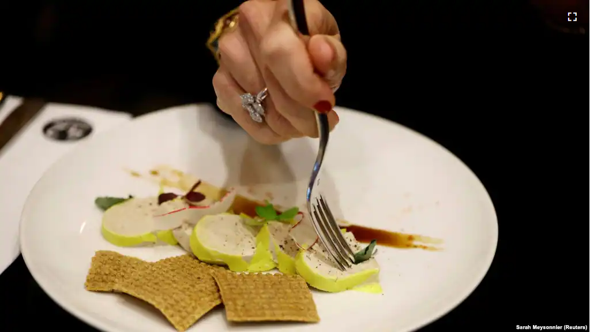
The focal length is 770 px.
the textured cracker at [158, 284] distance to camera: 18.4 inches.
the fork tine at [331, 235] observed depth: 19.4 inches.
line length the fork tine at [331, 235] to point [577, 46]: 12.2 inches.
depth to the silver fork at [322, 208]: 19.3 inches.
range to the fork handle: 17.7 inches.
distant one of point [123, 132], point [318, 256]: Point [123, 132].
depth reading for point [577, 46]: 25.9 inches.
